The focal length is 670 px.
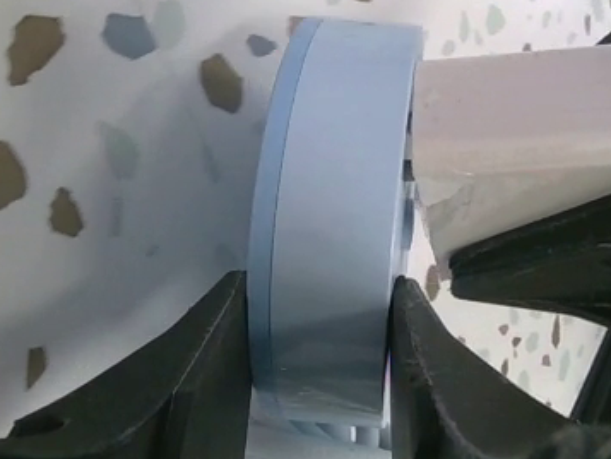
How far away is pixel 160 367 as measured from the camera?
0.096 metres

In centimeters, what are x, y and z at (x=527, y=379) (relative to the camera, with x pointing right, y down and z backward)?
(12.5, 8.4, -37.2)

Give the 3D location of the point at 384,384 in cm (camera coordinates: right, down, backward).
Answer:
(1.6, 3.1, -13.6)

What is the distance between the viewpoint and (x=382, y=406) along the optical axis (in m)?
0.140

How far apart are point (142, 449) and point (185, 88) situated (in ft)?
0.441

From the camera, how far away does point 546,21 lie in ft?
1.180

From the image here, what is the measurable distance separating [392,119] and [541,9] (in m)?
0.274

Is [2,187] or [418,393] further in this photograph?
[2,187]

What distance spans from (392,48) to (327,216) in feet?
0.127

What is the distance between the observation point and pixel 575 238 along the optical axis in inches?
4.91

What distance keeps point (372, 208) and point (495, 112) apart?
30 millimetres

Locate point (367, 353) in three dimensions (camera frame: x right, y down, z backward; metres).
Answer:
(0.012, 0.024, -0.130)

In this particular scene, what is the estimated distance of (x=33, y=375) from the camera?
166 mm

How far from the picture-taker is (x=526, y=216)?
0.132 m

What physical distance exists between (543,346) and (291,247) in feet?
0.994

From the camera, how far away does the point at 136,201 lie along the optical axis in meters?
0.182

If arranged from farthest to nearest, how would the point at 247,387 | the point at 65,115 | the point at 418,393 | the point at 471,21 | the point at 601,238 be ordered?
the point at 471,21
the point at 65,115
the point at 247,387
the point at 601,238
the point at 418,393

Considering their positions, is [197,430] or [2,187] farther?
[2,187]

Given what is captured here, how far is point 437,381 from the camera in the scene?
8.8 cm

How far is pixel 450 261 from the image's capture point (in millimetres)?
148

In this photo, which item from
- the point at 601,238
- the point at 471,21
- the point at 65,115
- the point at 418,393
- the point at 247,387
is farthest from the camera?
the point at 471,21

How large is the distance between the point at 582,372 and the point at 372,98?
0.372 m
